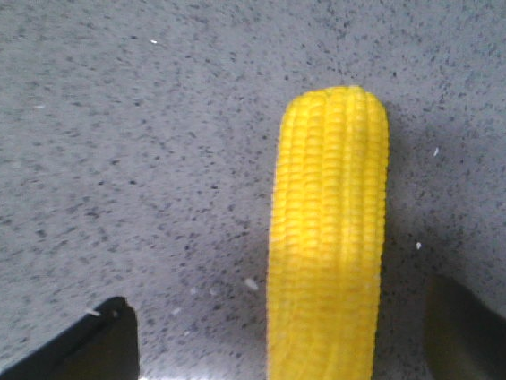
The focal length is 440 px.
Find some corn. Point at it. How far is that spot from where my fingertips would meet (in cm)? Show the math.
Where the fingertips would meet: pixel (287, 325), depth ≈ 11.7 cm
Corn: pixel (329, 199), depth ≈ 18.6 cm
Forward = object depth - fingertip depth = 18.6 - 11.7 = 6.9 cm
Right of the fingertips ≈ 2.0 cm
Down from the fingertips ≈ -3.4 cm
Straight-line distance = √(forward² + right² + down²) = √(6.9² + 2.0² + (-3.4)²) = 7.9 cm
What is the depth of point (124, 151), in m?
0.232
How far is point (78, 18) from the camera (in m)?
0.245
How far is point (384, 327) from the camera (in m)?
0.222
